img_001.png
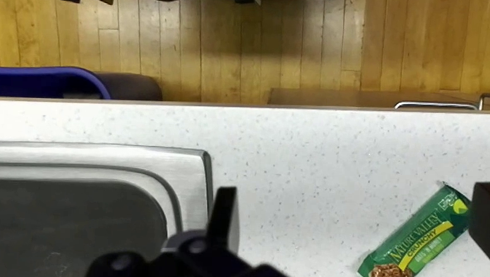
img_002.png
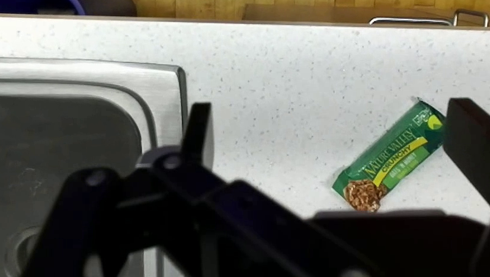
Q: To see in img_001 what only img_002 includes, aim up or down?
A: down
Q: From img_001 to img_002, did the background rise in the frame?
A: yes
